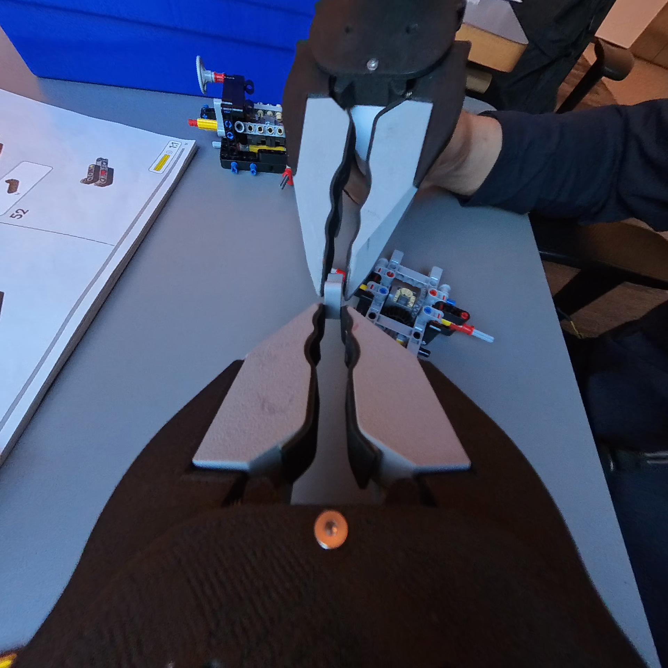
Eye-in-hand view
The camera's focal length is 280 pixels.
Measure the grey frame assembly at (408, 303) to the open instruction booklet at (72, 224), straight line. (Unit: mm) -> Roughly 231mm.
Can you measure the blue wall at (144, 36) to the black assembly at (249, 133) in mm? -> Roughly 130mm.
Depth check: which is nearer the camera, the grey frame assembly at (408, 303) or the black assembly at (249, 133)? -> The grey frame assembly.
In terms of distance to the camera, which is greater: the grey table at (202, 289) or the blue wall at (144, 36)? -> The blue wall.
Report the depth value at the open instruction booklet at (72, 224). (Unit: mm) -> Roughly 185mm.
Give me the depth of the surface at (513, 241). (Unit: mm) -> Roughly 283mm.
